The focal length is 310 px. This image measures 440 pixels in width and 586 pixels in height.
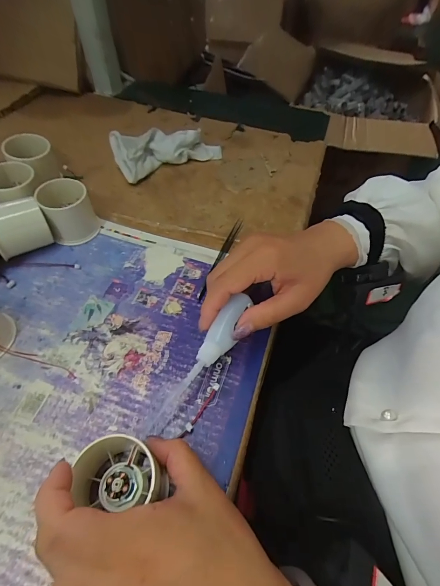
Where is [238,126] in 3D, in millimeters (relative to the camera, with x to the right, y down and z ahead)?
(32, -288, 538)

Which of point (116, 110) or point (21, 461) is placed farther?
point (116, 110)

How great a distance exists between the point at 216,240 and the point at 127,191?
14.6 centimetres

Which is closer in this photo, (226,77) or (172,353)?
(172,353)

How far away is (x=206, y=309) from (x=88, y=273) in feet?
0.511

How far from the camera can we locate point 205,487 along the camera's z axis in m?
0.191

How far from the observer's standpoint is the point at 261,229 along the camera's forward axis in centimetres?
38.8

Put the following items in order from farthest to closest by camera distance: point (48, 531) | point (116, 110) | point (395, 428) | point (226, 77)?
point (226, 77) → point (116, 110) → point (395, 428) → point (48, 531)

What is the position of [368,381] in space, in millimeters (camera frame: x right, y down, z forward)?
(114, 68, 239)

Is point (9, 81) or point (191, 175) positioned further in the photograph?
point (9, 81)

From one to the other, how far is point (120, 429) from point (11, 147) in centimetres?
34.1

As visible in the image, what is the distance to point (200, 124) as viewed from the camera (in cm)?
53.4

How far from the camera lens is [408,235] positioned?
0.982ft

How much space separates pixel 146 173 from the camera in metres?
0.429

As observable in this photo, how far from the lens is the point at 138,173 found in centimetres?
41.3

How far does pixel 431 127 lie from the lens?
1090 millimetres

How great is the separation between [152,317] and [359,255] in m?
0.202

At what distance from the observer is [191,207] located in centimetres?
39.7

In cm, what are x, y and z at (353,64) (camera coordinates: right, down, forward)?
(61.4, -105.0, 143.2)

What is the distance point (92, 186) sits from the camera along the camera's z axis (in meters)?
0.417

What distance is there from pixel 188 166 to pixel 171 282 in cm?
21.6

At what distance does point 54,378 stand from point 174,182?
293 mm

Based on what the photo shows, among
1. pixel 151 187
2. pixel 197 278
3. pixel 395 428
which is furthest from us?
pixel 151 187
